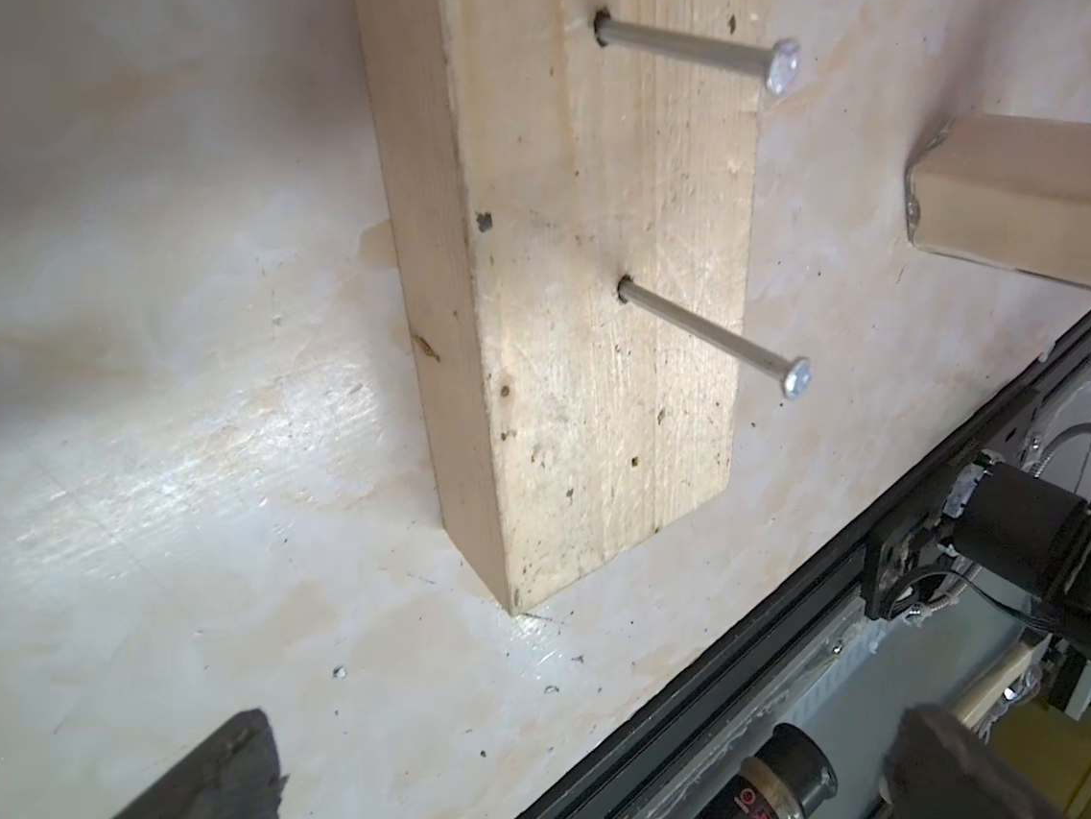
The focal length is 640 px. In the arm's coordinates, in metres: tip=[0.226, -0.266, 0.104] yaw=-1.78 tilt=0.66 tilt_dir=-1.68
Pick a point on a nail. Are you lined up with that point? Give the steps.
Nail: at (773, 61)
Spot straight below the gripper: (356, 478)
Error right in the picture ~ 0.050 m
Error up in the picture ~ 0.088 m
Picture right, in the arm's axes = (cos(yaw), sin(yaw)) = (cos(-1.78), sin(-1.78)) = (-0.208, -0.978)
Picture up, in the arm's axes = (-sin(yaw), cos(yaw)) = (0.978, -0.208)
Move = error right * picture right + error up * picture up = 0.050 * (-0.208, -0.978) + 0.088 * (0.978, -0.208) = (0.076, -0.067) m
Target = tip + move = (0.226, -0.266) + (0.076, -0.067) = (0.302, -0.333) m
Distance to move = sqrt(0.076**2 + (-0.067)**2) = 0.101 m
Lined up (within 0.02 m)? 0.101 >= 0.02, so no
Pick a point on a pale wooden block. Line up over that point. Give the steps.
Pale wooden block: at (568, 157)
Spot straight below the gripper: (356, 478)
Error right in the picture ~ 0.036 m
Error up in the picture ~ 0.073 m
Picture right, in the arm's axes = (cos(yaw), sin(yaw)) = (cos(-1.78), sin(-1.78)) = (-0.208, -0.978)
Picture up, in the arm's axes = (-sin(yaw), cos(yaw)) = (0.978, -0.208)
Move = error right * picture right + error up * picture up = 0.036 * (-0.208, -0.978) + 0.073 * (0.978, -0.208) = (0.064, -0.050) m
Target = tip + move = (0.226, -0.266) + (0.064, -0.050) = (0.290, -0.316) m
Distance to move = sqrt(0.064**2 + (-0.050)**2) = 0.081 m
Lined up already (within 0.02 m)? 0.081 >= 0.02, so no
